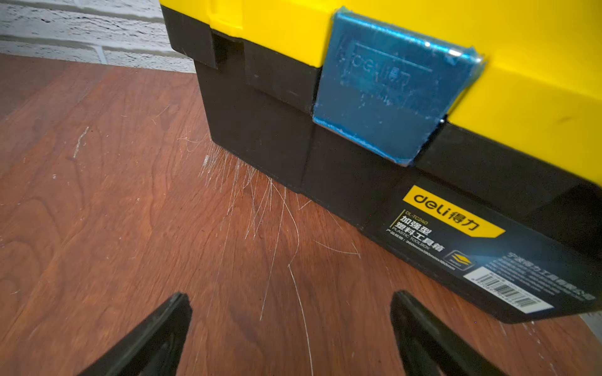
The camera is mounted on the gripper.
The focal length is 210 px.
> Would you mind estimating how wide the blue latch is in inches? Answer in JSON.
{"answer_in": 2.5}
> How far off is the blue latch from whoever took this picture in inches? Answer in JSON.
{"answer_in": 4.0}
